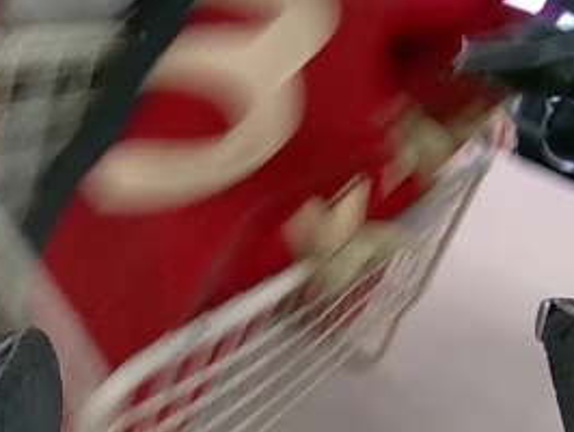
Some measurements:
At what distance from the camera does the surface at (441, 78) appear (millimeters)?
around 203 mm
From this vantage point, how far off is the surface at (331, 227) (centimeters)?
around 20.5 cm
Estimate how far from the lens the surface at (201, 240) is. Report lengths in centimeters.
around 19.2 cm
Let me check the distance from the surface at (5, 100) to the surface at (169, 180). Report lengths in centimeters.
around 4.0 cm
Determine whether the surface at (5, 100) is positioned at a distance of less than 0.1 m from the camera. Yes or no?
no
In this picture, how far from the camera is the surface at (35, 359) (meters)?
around 0.086 m
